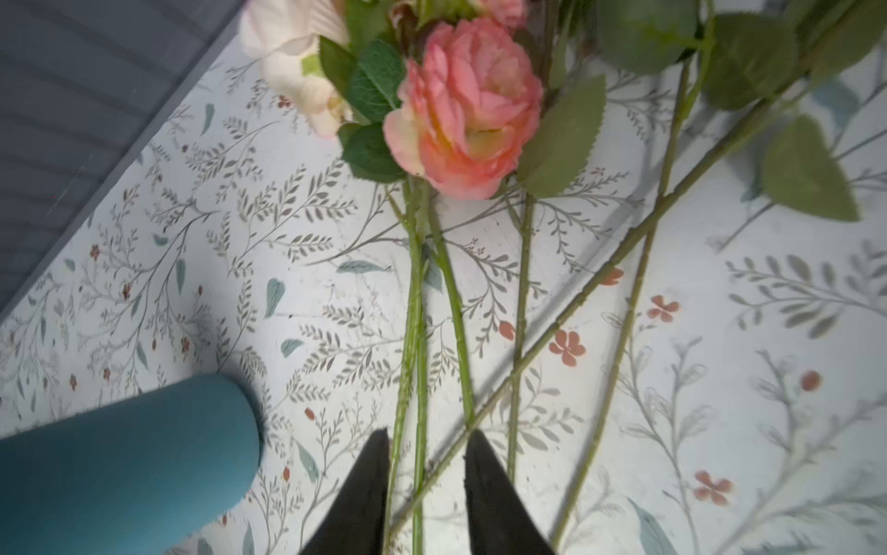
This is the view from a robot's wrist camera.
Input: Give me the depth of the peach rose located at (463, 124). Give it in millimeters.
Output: I'd say 126 mm.
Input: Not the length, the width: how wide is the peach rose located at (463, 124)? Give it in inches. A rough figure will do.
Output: The peach rose located at (463, 124): about 2 in.
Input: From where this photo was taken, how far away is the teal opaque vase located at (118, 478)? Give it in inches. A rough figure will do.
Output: 6 in, roughly.
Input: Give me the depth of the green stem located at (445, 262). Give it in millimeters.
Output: I'd say 184 mm.
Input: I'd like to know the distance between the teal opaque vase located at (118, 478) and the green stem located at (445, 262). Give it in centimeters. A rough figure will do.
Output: The distance is about 21 cm.
